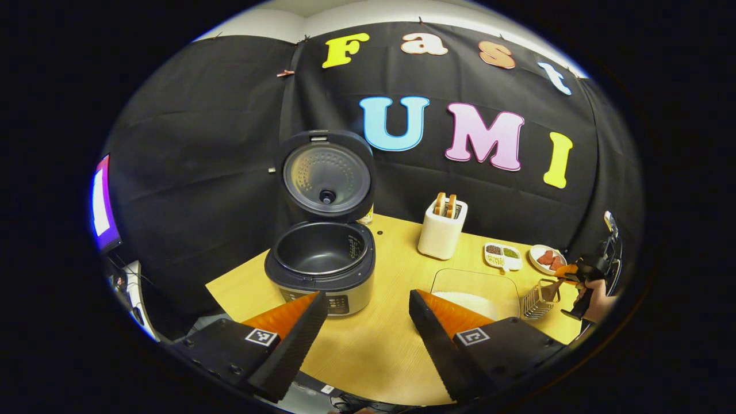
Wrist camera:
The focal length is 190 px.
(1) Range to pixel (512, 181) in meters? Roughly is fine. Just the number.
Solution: 0.61
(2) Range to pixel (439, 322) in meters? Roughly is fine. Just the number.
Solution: 0.09
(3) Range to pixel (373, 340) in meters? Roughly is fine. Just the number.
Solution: 0.29
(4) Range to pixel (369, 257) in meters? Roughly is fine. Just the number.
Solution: 0.35
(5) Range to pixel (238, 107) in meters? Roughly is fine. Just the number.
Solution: 0.60
